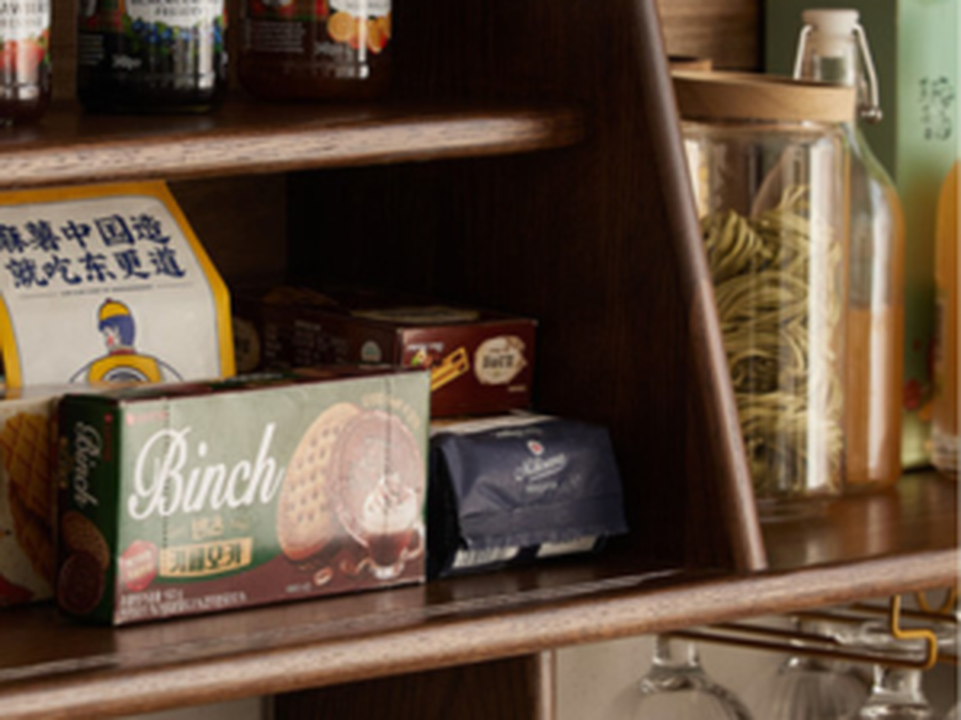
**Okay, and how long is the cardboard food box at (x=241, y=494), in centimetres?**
Around 14.9 centimetres

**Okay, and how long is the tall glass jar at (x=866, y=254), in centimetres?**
Around 22.3 centimetres

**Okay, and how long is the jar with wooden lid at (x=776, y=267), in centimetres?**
Around 19.3 centimetres

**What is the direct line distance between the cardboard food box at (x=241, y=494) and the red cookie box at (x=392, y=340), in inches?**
Around 4.7 inches

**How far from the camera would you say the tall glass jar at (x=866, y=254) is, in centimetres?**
Around 166.8 centimetres

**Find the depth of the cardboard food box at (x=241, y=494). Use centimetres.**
Around 144.8 centimetres

